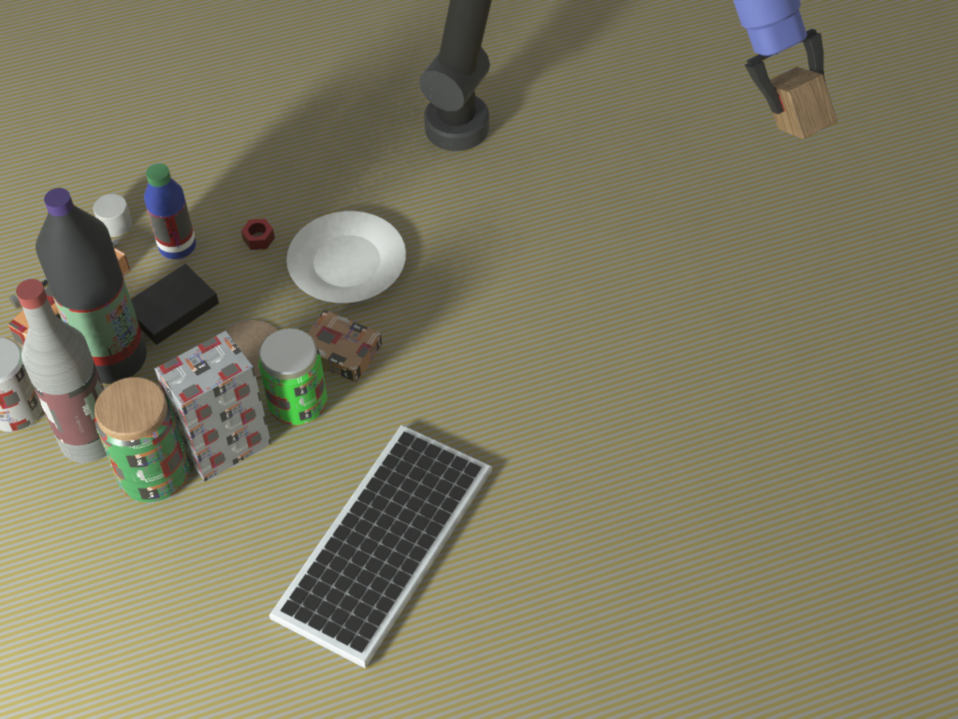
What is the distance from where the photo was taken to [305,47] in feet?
7.832

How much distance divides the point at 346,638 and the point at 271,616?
0.311 feet

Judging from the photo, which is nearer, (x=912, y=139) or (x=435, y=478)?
(x=435, y=478)

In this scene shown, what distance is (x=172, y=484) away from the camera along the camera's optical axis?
1901 millimetres

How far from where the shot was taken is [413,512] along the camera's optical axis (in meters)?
1.883

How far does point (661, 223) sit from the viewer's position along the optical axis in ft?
7.109

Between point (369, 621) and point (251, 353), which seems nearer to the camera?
point (369, 621)

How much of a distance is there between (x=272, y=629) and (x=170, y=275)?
1.776 ft

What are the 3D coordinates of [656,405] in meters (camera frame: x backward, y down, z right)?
(-1.988, 0.059, 0.226)

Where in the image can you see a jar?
(292, 376)

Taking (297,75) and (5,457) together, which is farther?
(297,75)

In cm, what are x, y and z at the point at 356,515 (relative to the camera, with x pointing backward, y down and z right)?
(-188.5, 18.8, -14.8)

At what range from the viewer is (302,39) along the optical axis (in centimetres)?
239.7

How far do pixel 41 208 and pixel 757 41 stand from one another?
3.356 ft

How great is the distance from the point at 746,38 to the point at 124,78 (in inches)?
37.20

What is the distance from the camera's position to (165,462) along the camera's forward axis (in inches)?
73.26

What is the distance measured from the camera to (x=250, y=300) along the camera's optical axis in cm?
210.0

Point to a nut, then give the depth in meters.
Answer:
(259, 240), 2.135 meters

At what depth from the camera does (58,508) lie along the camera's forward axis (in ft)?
6.281
